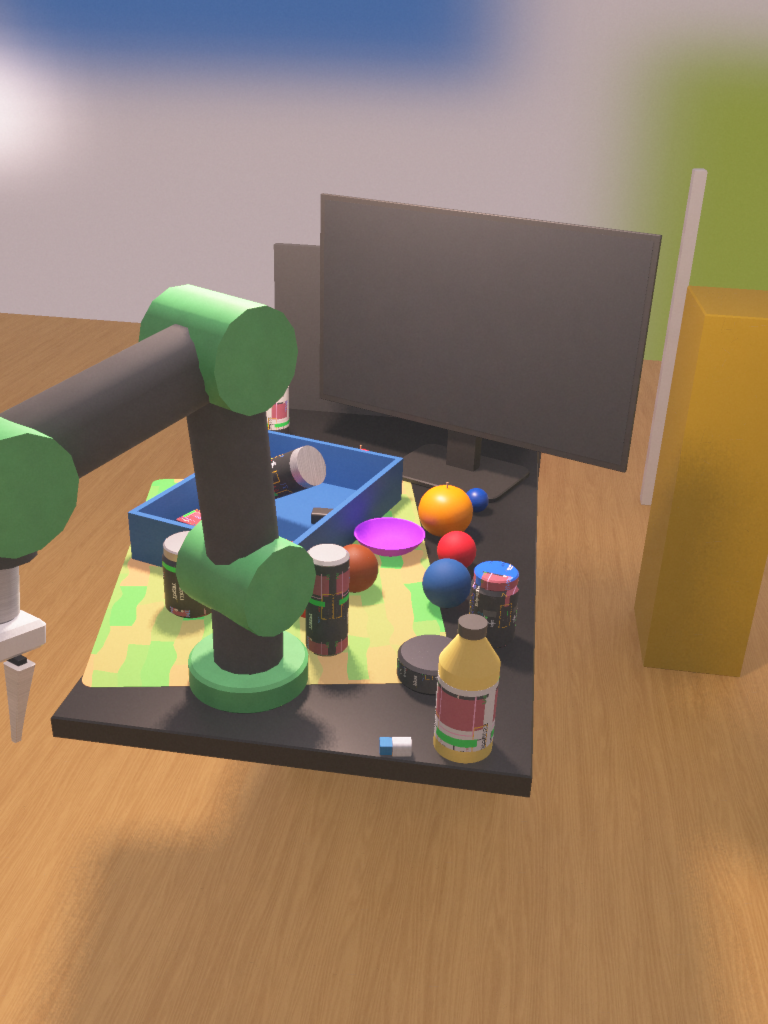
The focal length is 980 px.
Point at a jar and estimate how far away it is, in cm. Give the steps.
Pixel: (496, 600)
Edge pixels: (470, 602), (516, 607)
Size in pixels = √((516 − 470)² + (607 − 602)²) = 46 px
Actual size ≈ 5.7 cm
Depth = focal length × actual size / size in pixels = 980 × 5.7 / 46 = 121.4 cm
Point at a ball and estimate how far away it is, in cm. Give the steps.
Pixel: (457, 548)
Edge pixels: (439, 542), (475, 553)
Size in pixels = √((475 − 439)² + (553 − 542)²) = 38 px
Actual size ≈ 5.4 cm
Depth = focal length × actual size / size in pixels = 980 × 5.4 / 38 = 139.3 cm
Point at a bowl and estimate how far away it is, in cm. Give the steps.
Pixel: (389, 536)
Edge pixels: (356, 537), (424, 537)
Size in pixels = 424 − 356 = 68 px
Actual size ≈ 10.3 cm
Depth = focal length × actual size / size in pixels = 980 × 10.3 / 68 = 148.4 cm
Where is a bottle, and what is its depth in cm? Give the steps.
Pixel: (297, 471)
Edge pixels: (290, 451), (303, 489)
Size in pixels = √((303 − 290)² + (489 − 451)²) = 40 px
Actual size ≈ 5.9 cm
Depth = focal length × actual size / size in pixels = 980 × 5.9 / 40 = 144.6 cm
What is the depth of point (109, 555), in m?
3.35
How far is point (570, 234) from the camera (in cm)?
147.4
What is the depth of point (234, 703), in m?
1.09
